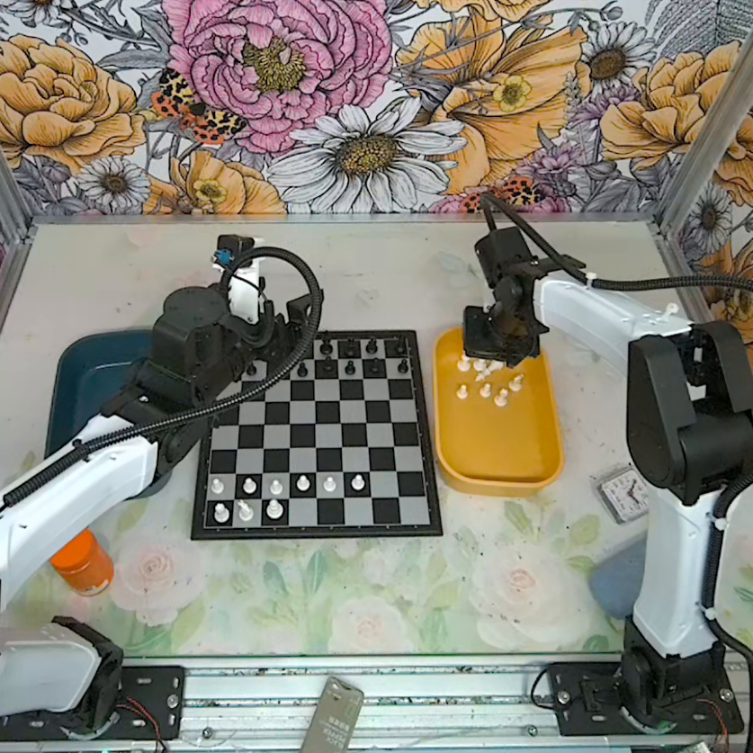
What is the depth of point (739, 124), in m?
1.08
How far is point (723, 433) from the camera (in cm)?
56.0
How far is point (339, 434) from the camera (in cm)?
94.8
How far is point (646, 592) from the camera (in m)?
0.66
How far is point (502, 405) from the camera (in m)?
0.99
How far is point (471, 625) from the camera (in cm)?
81.2
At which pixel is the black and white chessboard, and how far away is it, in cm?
(341, 448), 93.4 cm
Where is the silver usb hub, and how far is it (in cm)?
(329, 739), 69.7 cm
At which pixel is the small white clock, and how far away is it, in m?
(621, 493), 0.889 m
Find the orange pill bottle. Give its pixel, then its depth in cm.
(83, 560), 75.8 cm
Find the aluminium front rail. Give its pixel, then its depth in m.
(469, 702), 0.771 m
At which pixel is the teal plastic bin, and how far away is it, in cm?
(88, 368), 96.1 cm
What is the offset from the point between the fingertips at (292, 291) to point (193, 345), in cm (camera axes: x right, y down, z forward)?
-8.2, 4.5, -20.0
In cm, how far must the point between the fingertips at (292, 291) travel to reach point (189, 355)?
22.7
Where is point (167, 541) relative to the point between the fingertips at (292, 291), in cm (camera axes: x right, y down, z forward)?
-16.2, 31.9, 5.4
